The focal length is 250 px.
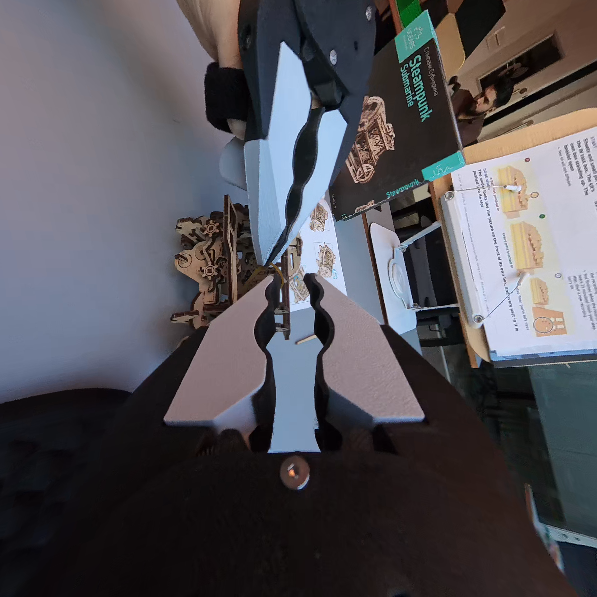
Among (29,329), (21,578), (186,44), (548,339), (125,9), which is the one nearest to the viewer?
(21,578)

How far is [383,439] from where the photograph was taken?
6.1 centimetres

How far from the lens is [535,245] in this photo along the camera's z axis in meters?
0.357

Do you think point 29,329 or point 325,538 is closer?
point 325,538

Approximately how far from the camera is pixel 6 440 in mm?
102

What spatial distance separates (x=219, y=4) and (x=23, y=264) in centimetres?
16.3

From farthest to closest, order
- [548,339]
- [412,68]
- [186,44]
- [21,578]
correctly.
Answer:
[548,339], [412,68], [186,44], [21,578]

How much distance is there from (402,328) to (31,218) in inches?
20.63

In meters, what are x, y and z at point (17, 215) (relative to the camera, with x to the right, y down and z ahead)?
(-0.146, -0.043, 0.131)

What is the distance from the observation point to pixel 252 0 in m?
0.101

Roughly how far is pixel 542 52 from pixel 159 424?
5562 millimetres

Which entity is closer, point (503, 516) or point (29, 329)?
point (503, 516)

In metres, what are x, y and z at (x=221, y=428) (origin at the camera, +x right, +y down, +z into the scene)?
(-0.019, 0.033, 0.063)

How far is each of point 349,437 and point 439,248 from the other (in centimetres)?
148.1

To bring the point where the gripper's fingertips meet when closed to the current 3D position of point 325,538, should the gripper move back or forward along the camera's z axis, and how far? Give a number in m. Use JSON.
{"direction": "back", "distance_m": 0.111}

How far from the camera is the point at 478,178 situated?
0.380 meters

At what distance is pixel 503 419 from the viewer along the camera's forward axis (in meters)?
4.371

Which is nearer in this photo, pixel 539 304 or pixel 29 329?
pixel 29 329

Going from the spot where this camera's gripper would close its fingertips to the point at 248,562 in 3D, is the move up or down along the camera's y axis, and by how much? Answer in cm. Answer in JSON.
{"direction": "down", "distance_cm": 5.5}

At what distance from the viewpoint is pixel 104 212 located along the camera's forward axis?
0.526ft

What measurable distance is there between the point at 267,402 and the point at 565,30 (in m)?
5.617

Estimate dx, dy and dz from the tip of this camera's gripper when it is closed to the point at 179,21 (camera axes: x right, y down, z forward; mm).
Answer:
(-109, -244, 80)

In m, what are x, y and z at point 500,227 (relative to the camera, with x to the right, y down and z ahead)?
(0.299, -0.105, 0.371)

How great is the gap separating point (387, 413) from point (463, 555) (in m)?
0.028

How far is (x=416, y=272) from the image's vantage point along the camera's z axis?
4.451 ft

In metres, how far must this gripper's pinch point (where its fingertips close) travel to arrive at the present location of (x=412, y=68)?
0.340

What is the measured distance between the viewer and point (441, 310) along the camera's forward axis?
1280mm
